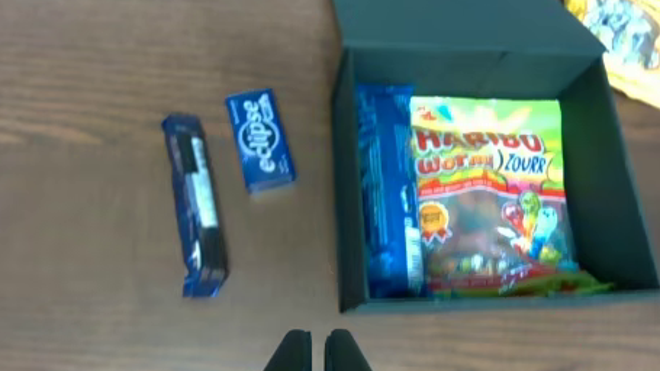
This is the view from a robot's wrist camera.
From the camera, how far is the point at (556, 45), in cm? 36.2 cm
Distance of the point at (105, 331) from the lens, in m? 0.327 m
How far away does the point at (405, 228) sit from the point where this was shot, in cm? 33.1 cm
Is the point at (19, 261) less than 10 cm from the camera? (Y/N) N
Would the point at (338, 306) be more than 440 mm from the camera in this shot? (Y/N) N
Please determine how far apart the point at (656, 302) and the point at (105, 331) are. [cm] 42.6 cm
